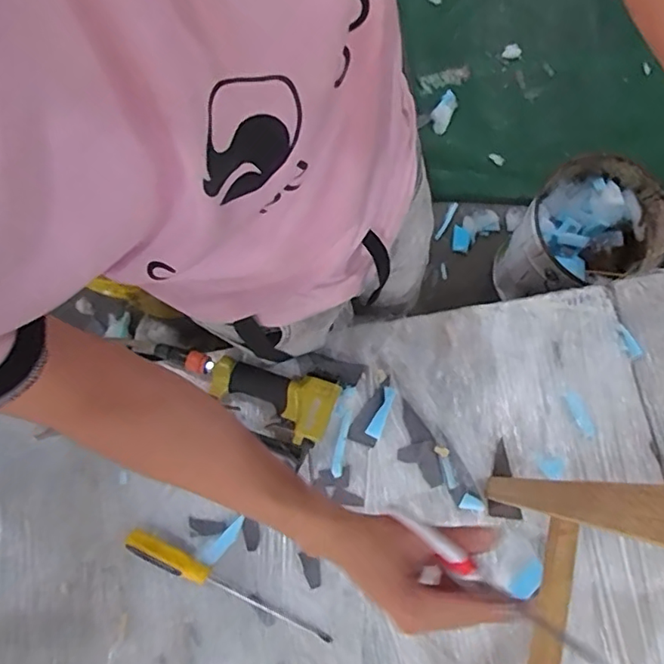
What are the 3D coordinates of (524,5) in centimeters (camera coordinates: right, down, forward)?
(55.7, -92.8, 163.4)

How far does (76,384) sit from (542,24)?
1673 millimetres

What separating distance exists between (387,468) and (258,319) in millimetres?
317

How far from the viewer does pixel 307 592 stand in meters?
0.697

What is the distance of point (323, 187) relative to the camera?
0.402 meters

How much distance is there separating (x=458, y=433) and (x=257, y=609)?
353 millimetres

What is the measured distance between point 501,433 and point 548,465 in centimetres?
7.5

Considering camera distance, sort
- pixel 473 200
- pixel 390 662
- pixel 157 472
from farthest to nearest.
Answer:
pixel 473 200
pixel 390 662
pixel 157 472

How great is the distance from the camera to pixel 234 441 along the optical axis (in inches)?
17.80

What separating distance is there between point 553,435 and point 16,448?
0.725 metres

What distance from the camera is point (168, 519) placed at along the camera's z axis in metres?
0.723

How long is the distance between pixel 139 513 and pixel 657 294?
78.8 cm

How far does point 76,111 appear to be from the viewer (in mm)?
223

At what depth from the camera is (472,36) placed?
64.44 inches

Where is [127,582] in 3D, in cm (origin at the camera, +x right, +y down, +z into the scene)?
(-26.4, 32.6, 70.6)

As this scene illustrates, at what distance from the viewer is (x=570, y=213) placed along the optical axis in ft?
3.874

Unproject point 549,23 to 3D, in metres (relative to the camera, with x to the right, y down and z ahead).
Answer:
(0.629, -0.880, 1.629)

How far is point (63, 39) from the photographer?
0.196m

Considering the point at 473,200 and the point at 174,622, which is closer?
the point at 174,622

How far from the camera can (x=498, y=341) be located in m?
0.785

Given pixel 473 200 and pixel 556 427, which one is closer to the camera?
pixel 556 427

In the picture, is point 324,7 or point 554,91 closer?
point 324,7

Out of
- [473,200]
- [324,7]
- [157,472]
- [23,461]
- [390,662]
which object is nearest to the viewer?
[324,7]
